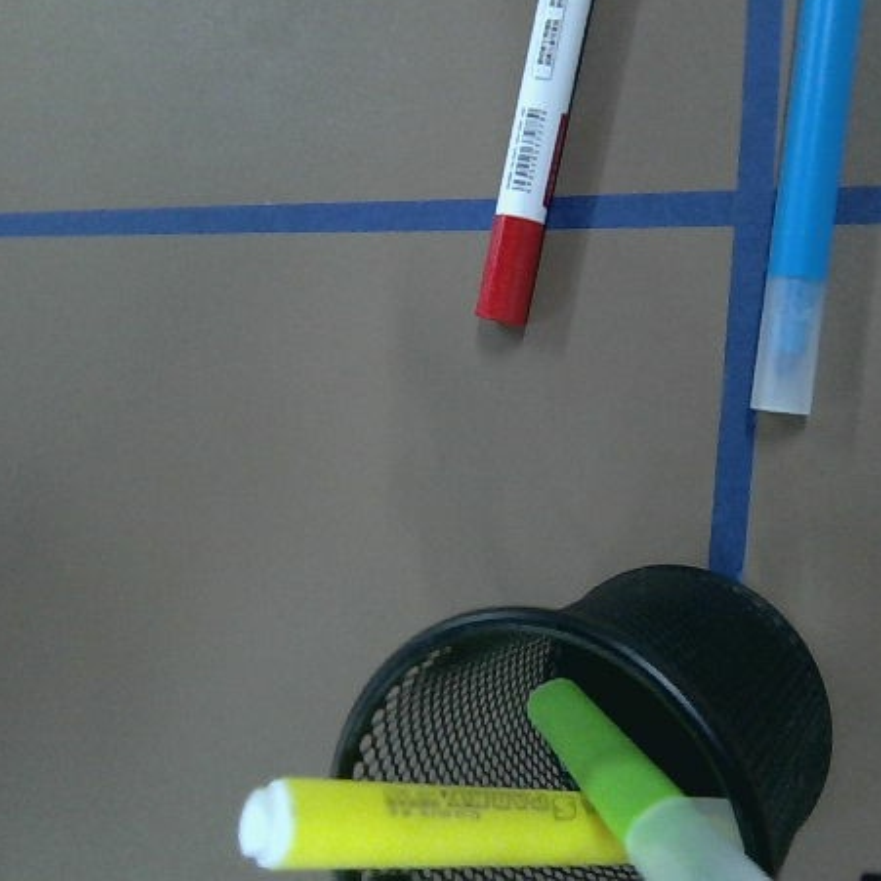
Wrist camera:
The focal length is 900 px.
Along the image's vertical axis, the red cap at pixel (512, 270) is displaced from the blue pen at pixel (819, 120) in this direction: down.
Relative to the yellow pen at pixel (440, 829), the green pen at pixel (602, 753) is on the right in the image.
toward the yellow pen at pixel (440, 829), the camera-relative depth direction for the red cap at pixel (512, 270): closer
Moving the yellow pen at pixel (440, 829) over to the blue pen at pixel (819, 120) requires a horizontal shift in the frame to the right.
